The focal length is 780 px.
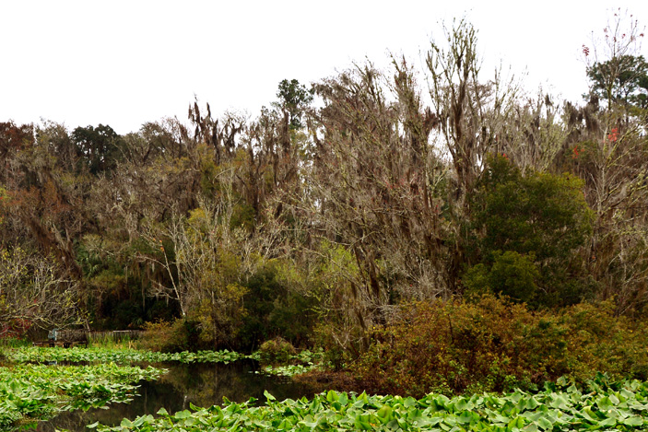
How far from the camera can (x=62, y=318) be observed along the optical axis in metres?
28.2

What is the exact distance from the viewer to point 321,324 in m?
18.4

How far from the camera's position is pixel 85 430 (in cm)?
1062

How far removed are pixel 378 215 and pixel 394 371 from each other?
3.74 metres

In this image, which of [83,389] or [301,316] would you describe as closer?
[83,389]

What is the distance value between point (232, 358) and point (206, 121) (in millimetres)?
15697

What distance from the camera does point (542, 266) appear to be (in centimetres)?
1547

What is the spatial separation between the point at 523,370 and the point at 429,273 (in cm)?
384

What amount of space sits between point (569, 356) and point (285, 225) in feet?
57.2

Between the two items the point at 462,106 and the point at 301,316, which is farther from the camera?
the point at 301,316

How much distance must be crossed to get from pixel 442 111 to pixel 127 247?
1944 centimetres

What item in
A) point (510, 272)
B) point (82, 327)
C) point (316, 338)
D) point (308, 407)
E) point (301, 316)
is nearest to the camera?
point (308, 407)

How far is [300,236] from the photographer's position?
3028 centimetres

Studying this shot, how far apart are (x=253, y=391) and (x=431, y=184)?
5552 millimetres

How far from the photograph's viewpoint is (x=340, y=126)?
62.1ft

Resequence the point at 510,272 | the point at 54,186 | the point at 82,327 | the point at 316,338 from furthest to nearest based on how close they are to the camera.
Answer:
the point at 54,186
the point at 82,327
the point at 316,338
the point at 510,272

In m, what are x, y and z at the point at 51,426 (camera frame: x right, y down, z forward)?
(-4.17, 3.21, 11.40)

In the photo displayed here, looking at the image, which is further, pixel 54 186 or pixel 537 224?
pixel 54 186

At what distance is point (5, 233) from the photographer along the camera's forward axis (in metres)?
32.8

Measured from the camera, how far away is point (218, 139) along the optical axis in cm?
3679

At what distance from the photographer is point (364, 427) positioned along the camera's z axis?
839cm

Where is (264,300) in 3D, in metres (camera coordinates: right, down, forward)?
(-2.00, 2.81, 25.63)

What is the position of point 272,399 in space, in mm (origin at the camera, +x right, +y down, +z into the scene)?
(-701, 2485, 10411)
